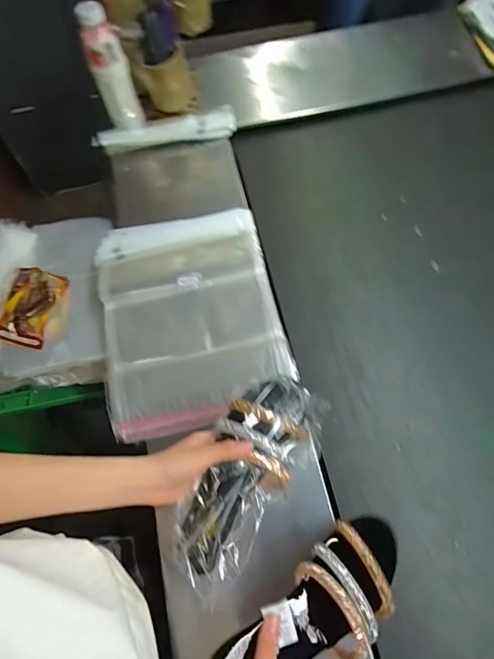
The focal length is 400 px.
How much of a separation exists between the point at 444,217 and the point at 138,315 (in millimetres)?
601

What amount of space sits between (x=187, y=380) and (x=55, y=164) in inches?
57.68

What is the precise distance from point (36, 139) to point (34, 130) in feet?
0.126

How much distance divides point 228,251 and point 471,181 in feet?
1.683

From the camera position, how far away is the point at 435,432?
596mm

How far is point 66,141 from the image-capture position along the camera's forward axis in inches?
62.65

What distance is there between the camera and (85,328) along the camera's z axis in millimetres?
680

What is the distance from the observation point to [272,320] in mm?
640

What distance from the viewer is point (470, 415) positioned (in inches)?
23.75

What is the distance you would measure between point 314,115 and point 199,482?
0.767 m

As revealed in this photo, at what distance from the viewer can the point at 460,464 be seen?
0.573 metres

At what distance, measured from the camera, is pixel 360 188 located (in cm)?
78.5

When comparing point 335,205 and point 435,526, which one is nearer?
point 435,526

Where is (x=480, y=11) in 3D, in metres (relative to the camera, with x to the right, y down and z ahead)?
(0.506, -0.688, 0.901)

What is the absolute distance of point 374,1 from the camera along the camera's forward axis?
112.9cm

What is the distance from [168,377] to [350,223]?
458 millimetres

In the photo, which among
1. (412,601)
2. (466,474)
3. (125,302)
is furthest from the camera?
(125,302)

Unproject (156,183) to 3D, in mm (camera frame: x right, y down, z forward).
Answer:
(-200, -319, 894)

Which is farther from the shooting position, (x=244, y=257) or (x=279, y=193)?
(x=279, y=193)

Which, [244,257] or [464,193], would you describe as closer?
[244,257]

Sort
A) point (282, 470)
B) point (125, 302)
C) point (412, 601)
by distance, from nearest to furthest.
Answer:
1. point (282, 470)
2. point (412, 601)
3. point (125, 302)

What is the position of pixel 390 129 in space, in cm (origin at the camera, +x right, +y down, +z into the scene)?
(28.1, -38.9, 80.2)

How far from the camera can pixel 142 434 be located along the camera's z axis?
22.92 inches
